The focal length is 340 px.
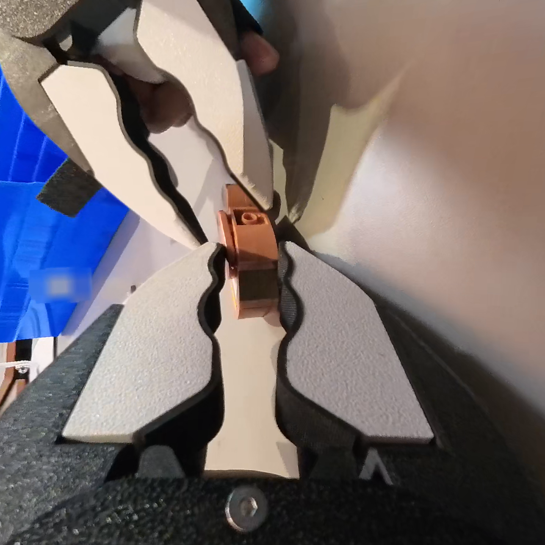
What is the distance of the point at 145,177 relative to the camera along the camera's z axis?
0.458 feet

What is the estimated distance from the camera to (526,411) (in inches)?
3.53

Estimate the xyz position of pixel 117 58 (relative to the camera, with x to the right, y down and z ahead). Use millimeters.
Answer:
(-69, -94, 147)

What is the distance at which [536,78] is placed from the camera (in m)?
0.097

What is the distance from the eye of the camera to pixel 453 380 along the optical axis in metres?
0.075

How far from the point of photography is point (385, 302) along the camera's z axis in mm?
120

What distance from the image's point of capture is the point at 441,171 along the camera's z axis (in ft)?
0.367

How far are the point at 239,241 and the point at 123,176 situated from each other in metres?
0.057

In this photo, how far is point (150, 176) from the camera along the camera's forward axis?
5.47 inches

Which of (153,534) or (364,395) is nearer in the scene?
(153,534)

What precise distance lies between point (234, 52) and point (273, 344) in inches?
4.66

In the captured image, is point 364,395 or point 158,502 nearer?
point 158,502

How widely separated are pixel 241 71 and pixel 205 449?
175mm

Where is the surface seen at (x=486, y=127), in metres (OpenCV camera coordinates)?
(0.062, -0.042, 0.104)

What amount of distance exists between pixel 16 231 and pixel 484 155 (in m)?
0.329

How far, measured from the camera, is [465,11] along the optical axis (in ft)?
0.371
